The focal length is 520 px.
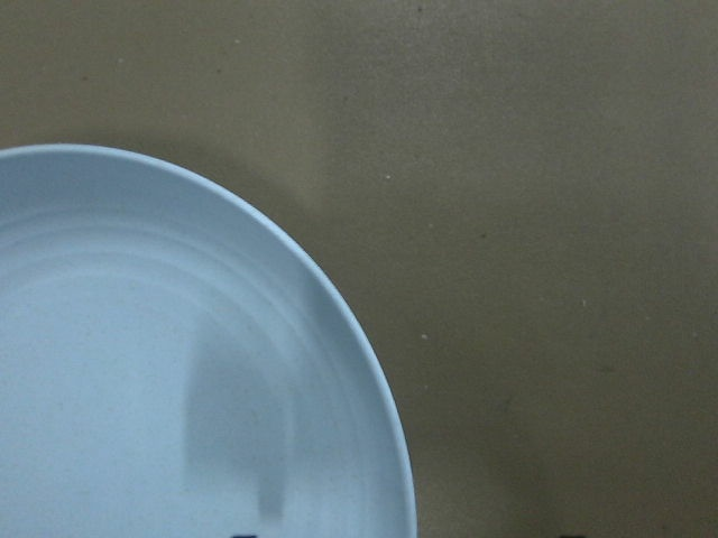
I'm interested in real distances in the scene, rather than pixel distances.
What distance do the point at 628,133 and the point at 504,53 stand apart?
1.93 inches

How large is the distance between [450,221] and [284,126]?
6.7 cm

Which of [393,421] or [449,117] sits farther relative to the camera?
[449,117]

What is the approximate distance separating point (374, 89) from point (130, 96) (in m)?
0.09

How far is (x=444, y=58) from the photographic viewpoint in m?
0.18

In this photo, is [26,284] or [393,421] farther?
[26,284]

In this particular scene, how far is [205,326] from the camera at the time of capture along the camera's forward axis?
17.4cm

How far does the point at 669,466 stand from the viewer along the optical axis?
0.525 ft

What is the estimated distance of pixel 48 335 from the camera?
0.18 meters

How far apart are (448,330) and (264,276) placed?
2.46 inches

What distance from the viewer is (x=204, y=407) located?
0.17 m

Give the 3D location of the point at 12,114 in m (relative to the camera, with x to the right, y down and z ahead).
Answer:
(-0.131, -0.057, 0.194)

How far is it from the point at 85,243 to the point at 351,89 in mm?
106

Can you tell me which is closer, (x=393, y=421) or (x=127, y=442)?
(x=393, y=421)

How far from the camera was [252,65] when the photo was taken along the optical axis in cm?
18.5

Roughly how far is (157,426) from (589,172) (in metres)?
0.17

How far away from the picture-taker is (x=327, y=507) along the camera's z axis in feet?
0.53

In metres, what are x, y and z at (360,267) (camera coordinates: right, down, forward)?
(0.000, 0.000, 0.175)

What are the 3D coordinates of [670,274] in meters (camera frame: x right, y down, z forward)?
(0.098, 0.002, 0.164)

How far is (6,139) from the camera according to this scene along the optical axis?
194mm

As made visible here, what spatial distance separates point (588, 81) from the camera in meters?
0.17
